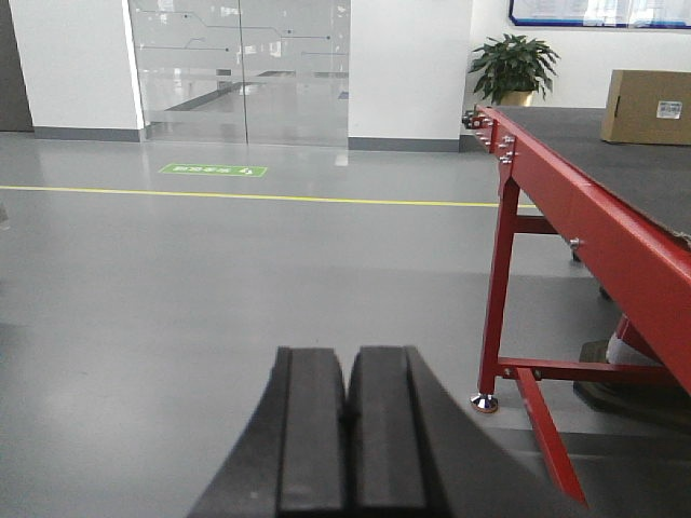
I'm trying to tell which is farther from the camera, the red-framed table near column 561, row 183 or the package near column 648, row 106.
That's the package.
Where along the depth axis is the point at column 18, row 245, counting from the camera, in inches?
It's roughly 96.8 inches from the lens.
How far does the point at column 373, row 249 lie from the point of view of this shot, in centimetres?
The camera is 248.6 centimetres from the point at column 373, row 249.
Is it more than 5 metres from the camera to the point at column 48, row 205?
No
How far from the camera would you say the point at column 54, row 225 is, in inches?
The camera is 106.7 inches from the point at column 54, row 225.
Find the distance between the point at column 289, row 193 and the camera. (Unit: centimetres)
The camera is 327.0 centimetres from the point at column 289, row 193.
